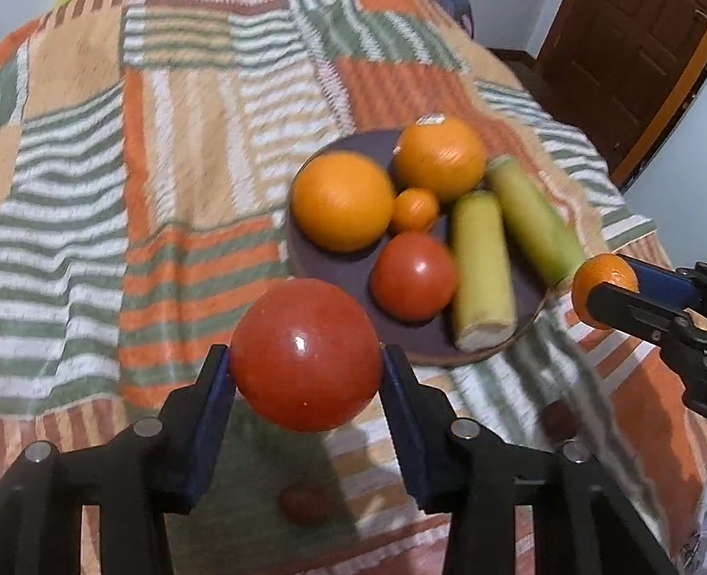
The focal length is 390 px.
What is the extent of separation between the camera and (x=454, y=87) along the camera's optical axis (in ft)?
1.295

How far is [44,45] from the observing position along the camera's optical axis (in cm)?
25.0

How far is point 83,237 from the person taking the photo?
0.232m

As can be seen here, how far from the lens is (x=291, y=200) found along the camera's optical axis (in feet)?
0.818

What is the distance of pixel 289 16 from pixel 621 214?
1.422 feet

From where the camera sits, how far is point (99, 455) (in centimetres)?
6.4

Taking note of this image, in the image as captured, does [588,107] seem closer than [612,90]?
No

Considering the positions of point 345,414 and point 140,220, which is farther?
point 140,220

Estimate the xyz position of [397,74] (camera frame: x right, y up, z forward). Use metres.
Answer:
(0.052, 0.225, 0.367)

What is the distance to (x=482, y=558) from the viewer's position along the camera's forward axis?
0.155 ft

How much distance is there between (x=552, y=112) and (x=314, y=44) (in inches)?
70.43

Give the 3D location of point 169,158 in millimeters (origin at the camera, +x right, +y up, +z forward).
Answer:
(-136, 96, 252)

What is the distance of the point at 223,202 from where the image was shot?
0.261 m

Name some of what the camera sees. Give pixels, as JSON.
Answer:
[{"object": "brown wooden door", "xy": [647, 8]}]

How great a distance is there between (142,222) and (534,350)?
28.1cm

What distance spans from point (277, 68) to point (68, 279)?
27.9 centimetres

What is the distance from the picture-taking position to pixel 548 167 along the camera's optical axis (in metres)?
0.342
